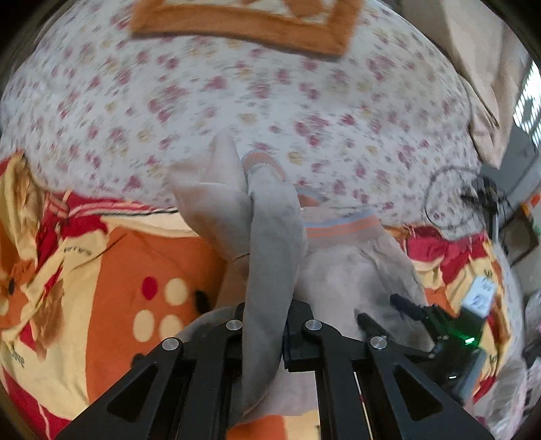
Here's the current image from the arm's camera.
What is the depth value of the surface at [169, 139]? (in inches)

11.5

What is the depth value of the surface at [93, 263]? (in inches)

8.9

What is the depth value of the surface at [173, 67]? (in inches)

9.6

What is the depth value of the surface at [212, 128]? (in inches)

11.9

